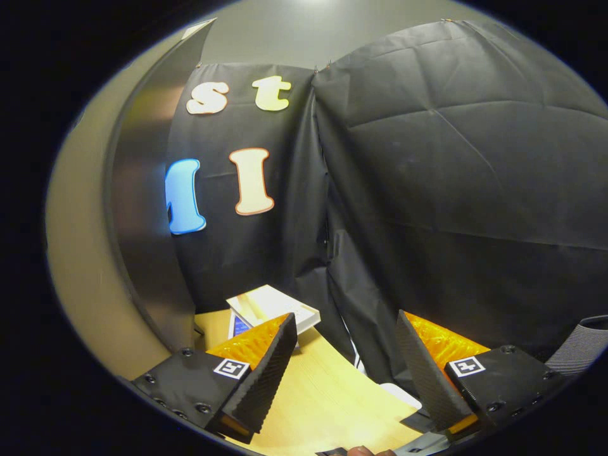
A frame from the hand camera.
how far between pixel <292, 215> and the black cloth wall seen at <478, 221>
I need it in meters. No need to be exact.
Answer: 0.75
How far is the book seen at <282, 304> from where the picture was taken in meters? No need to be exact.
Answer: 0.58
Depth estimate for pixel <280, 218>, please. I need it in meters. No need to be exact.
Answer: 0.93
